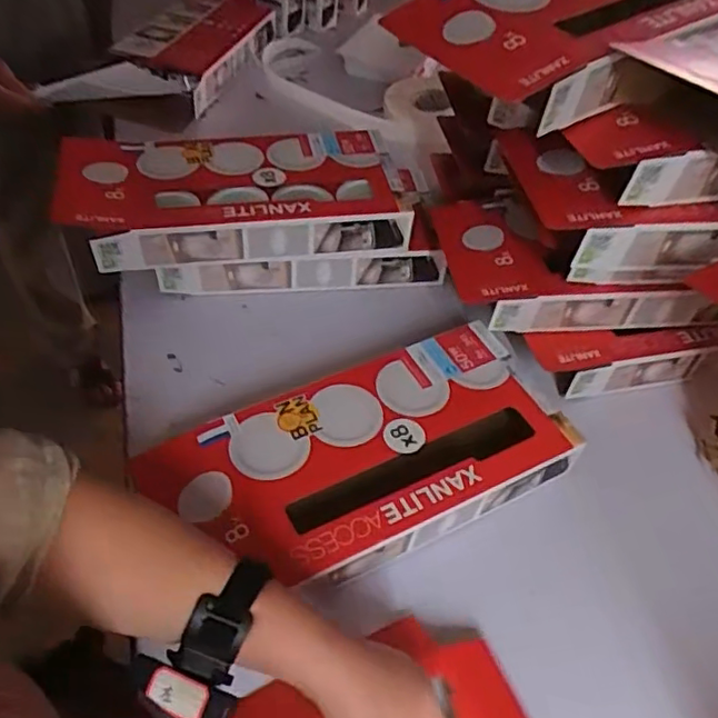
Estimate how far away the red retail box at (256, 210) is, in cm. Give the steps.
Edge pixels: (51, 206), (415, 197)
Actual size ≈ 44.5 cm
Size in pixels = √((415 - 51)² + (206 - 197)²) = 364 px
Focal length ≈ 640 px
Depth = focal length · actual size / size in pixels = 640 · 44.5 / 364 = 78.2 cm
